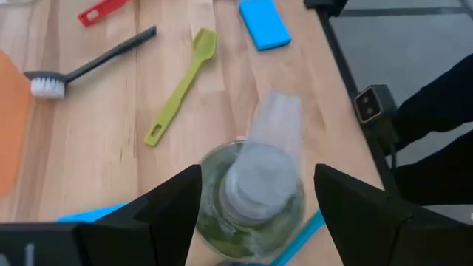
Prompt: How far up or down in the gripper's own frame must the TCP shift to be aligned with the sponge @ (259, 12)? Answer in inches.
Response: up 4.6 in

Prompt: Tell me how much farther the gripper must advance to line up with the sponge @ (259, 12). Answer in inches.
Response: 14.8 in

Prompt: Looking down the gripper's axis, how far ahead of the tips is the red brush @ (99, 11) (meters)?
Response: 0.345 m

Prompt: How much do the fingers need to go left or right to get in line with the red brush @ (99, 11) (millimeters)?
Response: left 244 mm

